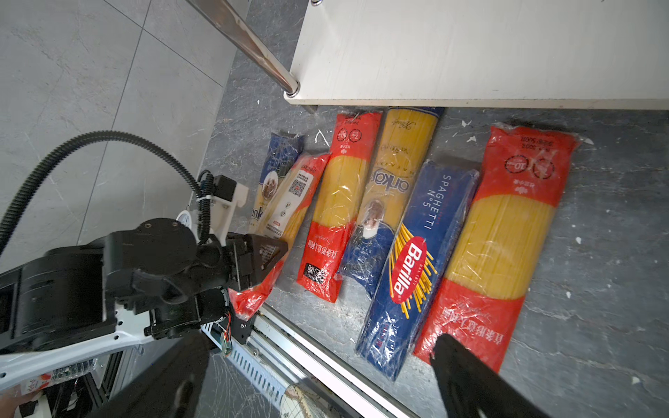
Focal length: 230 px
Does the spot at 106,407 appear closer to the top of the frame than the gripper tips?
No.
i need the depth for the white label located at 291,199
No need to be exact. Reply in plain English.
Roughly 40 cm.
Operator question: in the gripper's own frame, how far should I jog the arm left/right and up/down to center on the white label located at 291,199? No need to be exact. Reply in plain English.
Move 5 cm left and 8 cm down.
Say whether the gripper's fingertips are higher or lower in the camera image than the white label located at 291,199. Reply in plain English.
The gripper's fingertips are lower in the camera image.
